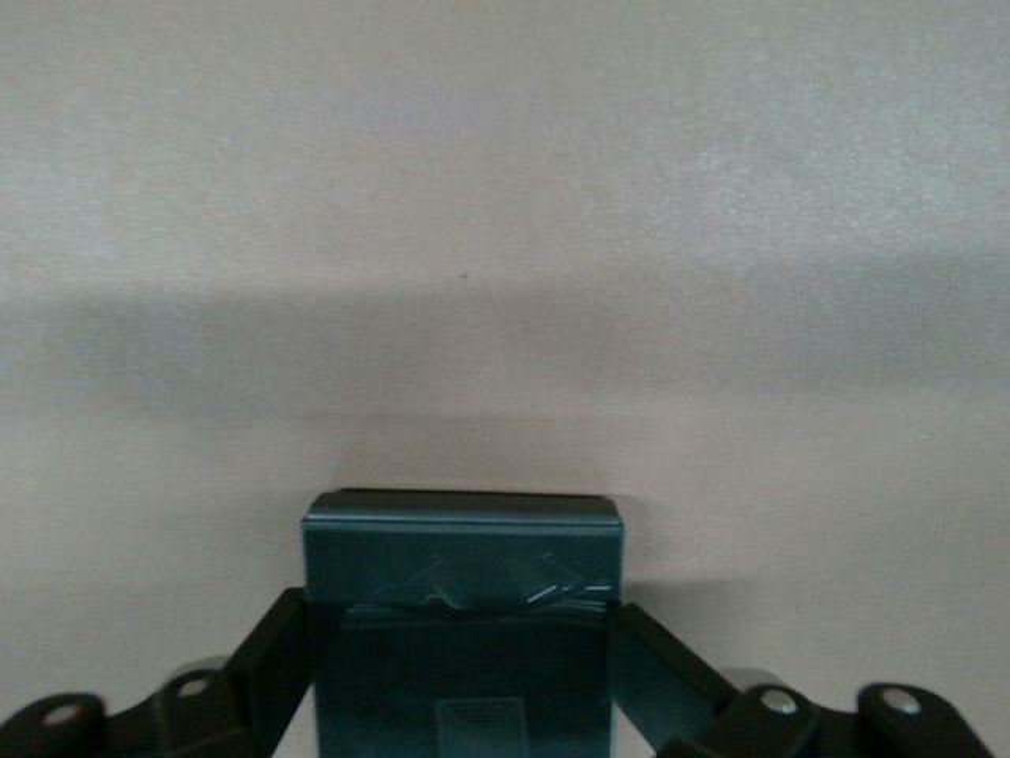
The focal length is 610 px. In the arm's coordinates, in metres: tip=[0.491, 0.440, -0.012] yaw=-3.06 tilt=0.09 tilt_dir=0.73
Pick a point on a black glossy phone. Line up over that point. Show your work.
Black glossy phone: pixel (458, 616)
Going straight down, the gripper lands at: (468, 603)
Offset right in the picture ≈ 0.002 m
Offset up in the picture ≈ 0.013 m (as if seen from straight overhead; perspective puts the point's pixel below the landing spot)
Picture right, in the arm's axes = (cos(yaw), sin(yaw)) = (cos(-3.06), sin(-3.06)) = (-0.997, -0.082)
Picture up, in the arm's axes = (-sin(yaw), cos(yaw)) = (0.082, -0.997)
Move = offset right * picture right + offset up * picture up = 0.002 * (-0.997, -0.082) + 0.013 * (0.082, -0.997) = (-0.001, -0.013) m
New position = tip + move = (0.491, 0.440) + (-0.001, -0.013) = (0.490, 0.427) m
Distance to move = sqrt((-0.001)^2 + (-0.013)^2) = 0.013 m
Lined up to begin with (within 0.02 m)? 0.013 < 0.02, so yes
